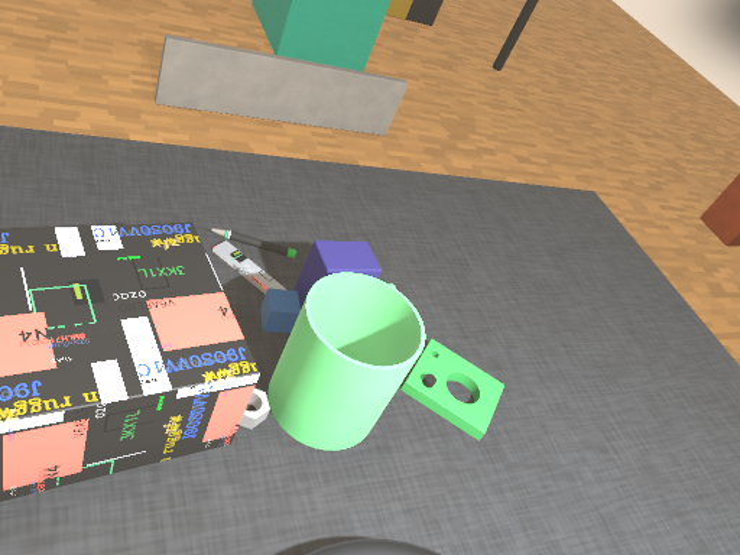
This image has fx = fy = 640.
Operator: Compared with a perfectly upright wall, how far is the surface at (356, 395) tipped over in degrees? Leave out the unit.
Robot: 0
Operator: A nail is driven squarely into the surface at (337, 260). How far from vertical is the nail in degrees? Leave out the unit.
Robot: 0
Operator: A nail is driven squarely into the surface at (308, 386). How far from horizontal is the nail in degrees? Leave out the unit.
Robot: 0
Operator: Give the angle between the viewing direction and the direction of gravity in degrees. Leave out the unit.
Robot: 51
